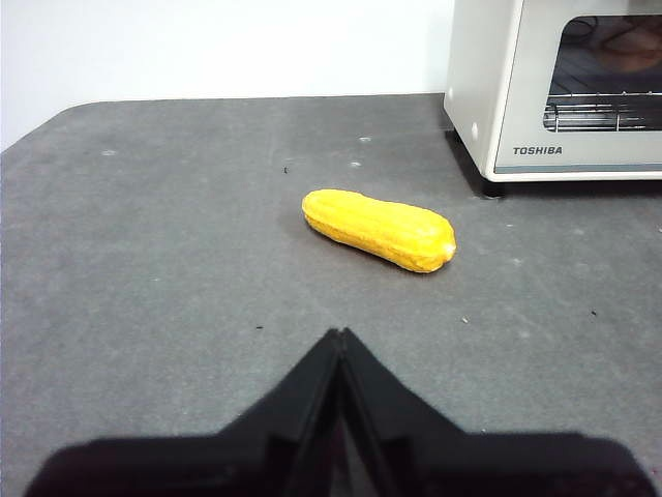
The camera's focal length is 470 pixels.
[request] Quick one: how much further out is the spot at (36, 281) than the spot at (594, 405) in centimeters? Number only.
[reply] 9.9
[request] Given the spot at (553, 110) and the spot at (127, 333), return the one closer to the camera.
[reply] spot at (127, 333)
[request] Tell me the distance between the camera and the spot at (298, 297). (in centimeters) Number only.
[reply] 32.8
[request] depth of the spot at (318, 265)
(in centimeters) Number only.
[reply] 35.9
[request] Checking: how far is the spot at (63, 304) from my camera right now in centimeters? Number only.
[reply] 32.6
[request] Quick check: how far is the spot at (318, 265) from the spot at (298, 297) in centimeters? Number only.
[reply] 4.0
